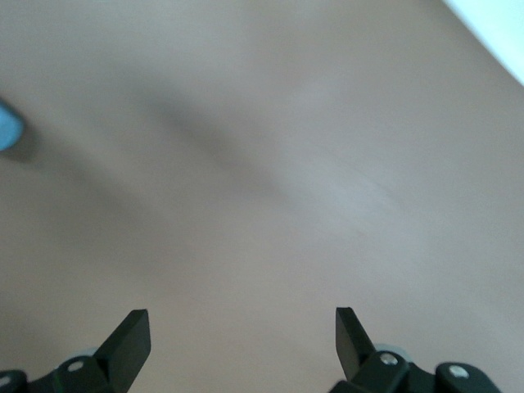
Gripper needs to face the cup near (6, 126). What's the shift across and up/down?

You'd go 0.321 metres to the left and 0.123 metres up.

How far does the hand need to go straight ahead to be even with the cup near (6, 126)?

Around 0.264 metres forward.

